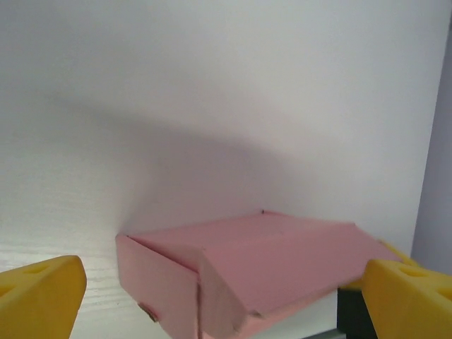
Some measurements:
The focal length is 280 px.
[request] Along the gripper's pointing direction, how far is the fingertip plane from the paper box at (x=247, y=265)? No need to be exact.
[reply] 3 centimeters
[request] How far is the paper box at (x=247, y=265) laterally from where the fingertips are? No need to be exact.
[reply] 1 centimeter right
